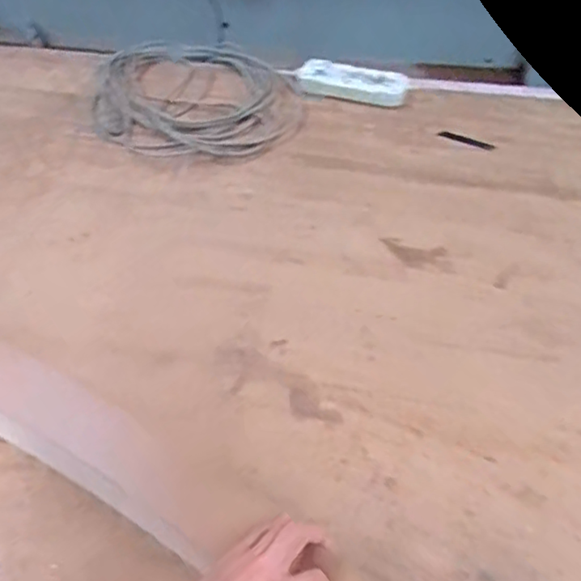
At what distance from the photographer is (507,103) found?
1059 mm

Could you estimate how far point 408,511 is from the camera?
593 mm

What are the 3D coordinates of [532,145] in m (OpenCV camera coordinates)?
(0.406, -0.244, 0.979)

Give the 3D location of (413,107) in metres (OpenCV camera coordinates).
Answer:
(0.225, -0.337, 1.072)

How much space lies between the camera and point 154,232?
34.46 inches

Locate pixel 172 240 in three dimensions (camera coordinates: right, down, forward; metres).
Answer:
(-0.174, -0.073, 0.861)

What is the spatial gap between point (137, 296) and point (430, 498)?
0.450 m

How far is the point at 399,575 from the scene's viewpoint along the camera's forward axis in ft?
1.804

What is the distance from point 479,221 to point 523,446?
35.7 centimetres

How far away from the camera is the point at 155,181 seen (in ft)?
3.179

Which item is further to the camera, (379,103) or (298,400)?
(379,103)

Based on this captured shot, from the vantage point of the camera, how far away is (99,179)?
970mm

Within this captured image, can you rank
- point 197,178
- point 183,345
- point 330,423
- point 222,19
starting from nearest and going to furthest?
point 330,423 → point 183,345 → point 197,178 → point 222,19

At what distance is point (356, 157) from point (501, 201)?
0.792ft

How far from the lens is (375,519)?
1.924 ft

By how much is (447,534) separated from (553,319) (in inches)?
12.86

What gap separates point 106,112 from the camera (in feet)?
3.372

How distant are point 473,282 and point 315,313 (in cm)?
22.6

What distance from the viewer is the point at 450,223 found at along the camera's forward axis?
86.4 cm

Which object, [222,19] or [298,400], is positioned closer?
[298,400]

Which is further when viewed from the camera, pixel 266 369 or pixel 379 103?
pixel 379 103

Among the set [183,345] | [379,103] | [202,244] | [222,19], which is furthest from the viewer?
[222,19]

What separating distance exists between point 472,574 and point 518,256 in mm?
441
